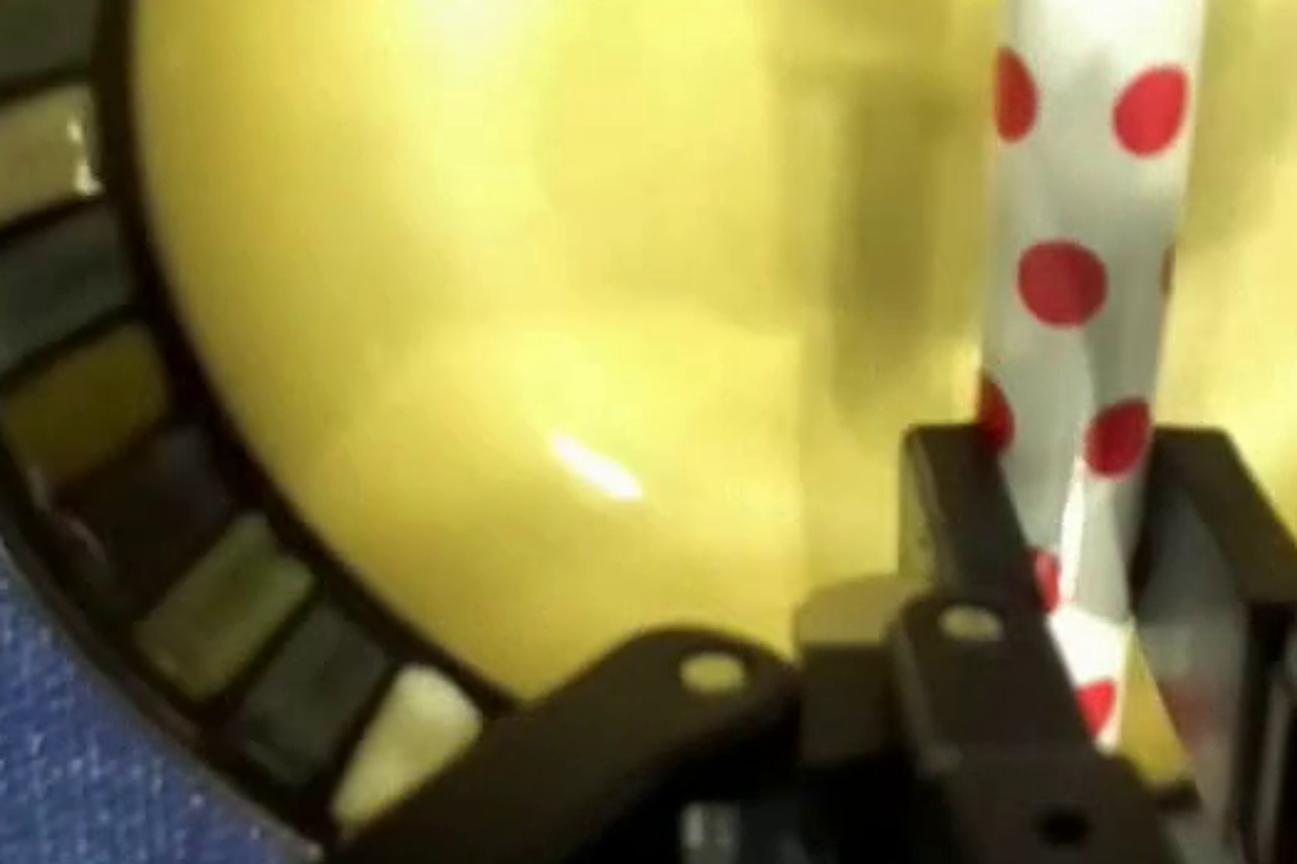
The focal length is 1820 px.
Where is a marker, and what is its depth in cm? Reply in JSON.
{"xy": [1068, 181], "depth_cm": 15.8}
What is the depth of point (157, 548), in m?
0.17
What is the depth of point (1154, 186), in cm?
15.8
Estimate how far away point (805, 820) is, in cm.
12.0
